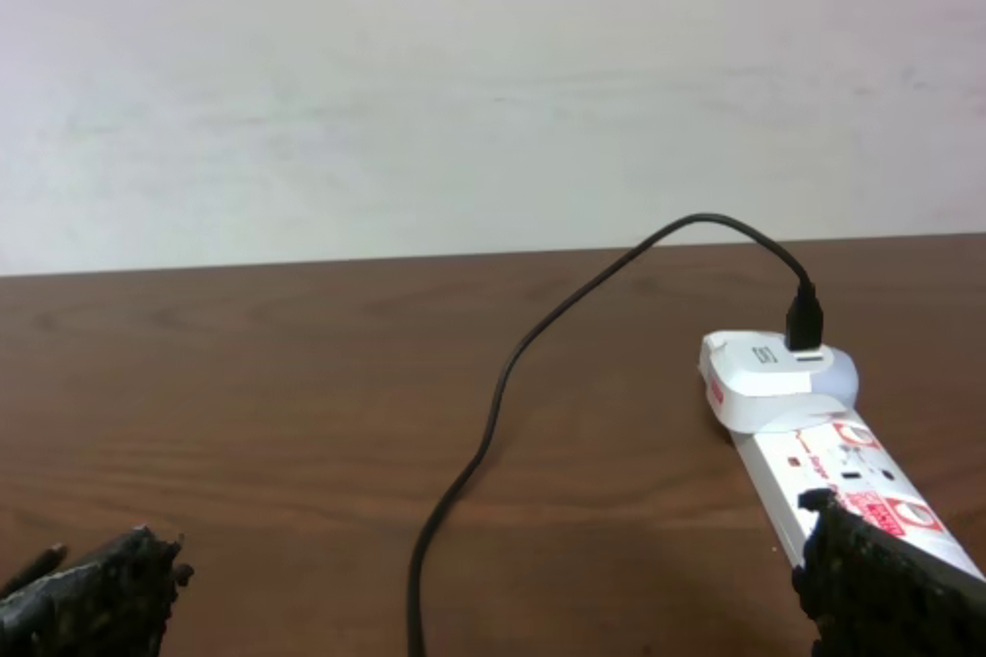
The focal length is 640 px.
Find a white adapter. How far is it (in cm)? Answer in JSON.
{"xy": [781, 393], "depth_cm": 32.0}
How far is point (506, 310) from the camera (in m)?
0.51
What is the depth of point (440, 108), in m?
0.55
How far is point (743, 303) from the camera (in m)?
0.49
